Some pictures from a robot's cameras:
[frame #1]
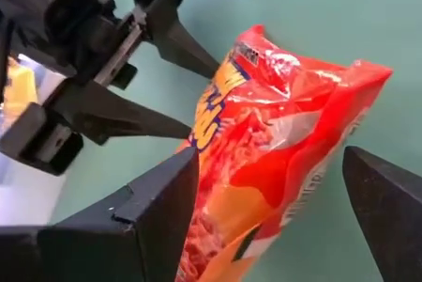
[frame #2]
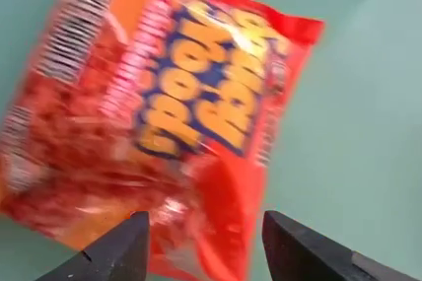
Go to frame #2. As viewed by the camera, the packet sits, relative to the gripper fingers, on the left.
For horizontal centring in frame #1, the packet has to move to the left.
